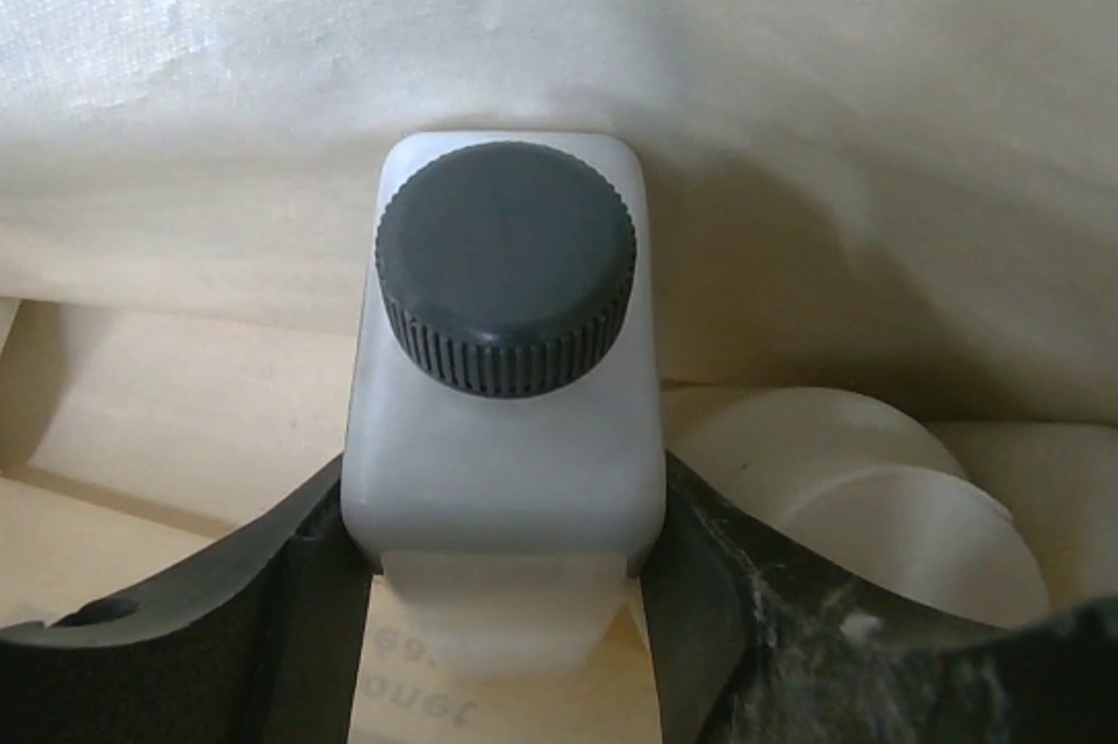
width across the dark cap ... 3 cm.
which nearer the dark cap vs the pale round bottle ... The dark cap.
